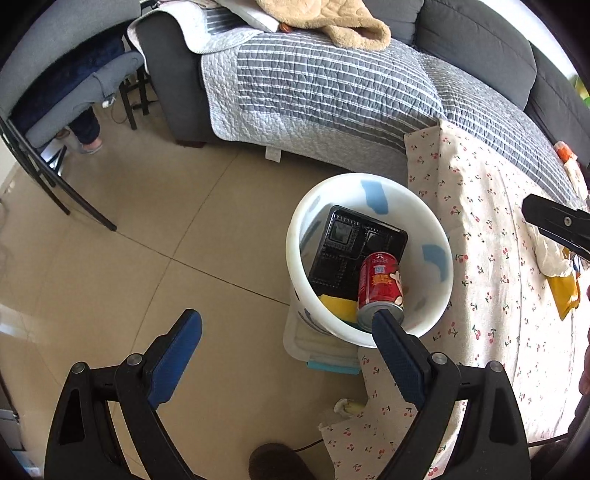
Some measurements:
Prompt: Give me the depth of point x=324, y=142. Give it in m.
Response: 0.48 m

Prompt: How far away from the viewer does point x=335, y=205 sit? Give it in m.
Response: 0.25 m

Prompt: what depth is point x=375, y=326 at
Give it in m.
Response: 0.10 m

Prompt: Less than 0.1 m from the camera: is that where point x=342, y=307 is? (yes/no)
Response: no

Prompt: Please identify which of point x=267, y=147 and point x=166, y=137 is nearest the camera.
Response: point x=267, y=147

Prompt: Checking: how far is point x=226, y=186 from my camera right now? Give it in m.
Response: 0.61 m

